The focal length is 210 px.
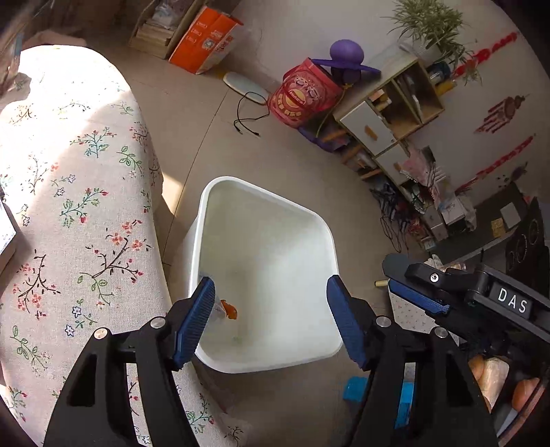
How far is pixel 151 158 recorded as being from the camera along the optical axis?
276mm

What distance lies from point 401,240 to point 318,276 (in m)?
1.594

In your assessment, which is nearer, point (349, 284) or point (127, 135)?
point (127, 135)

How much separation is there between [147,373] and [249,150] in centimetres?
78.6

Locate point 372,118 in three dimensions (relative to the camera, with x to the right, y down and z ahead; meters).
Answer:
(0.561, -0.600, 0.959)

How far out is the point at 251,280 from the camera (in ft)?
1.401

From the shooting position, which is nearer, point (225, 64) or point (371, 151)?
point (225, 64)

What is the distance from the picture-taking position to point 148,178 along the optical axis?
210 millimetres

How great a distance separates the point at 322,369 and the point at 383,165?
50.10 inches

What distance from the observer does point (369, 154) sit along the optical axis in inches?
48.13

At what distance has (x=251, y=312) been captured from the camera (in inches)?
16.09

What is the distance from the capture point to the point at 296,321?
34.4 centimetres

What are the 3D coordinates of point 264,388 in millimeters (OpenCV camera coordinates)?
(-14, 399, 418)

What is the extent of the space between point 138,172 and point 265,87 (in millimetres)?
1227

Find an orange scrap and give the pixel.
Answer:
(231,308)

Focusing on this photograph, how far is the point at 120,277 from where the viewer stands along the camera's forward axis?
0.141 metres

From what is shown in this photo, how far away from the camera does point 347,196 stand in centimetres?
113.9

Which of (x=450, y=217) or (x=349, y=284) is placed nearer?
(x=349, y=284)

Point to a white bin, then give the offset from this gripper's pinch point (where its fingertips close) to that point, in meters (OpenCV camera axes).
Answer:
(320, 227), offset (0.083, -0.035, 0.218)

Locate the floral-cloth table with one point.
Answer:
(69, 193)
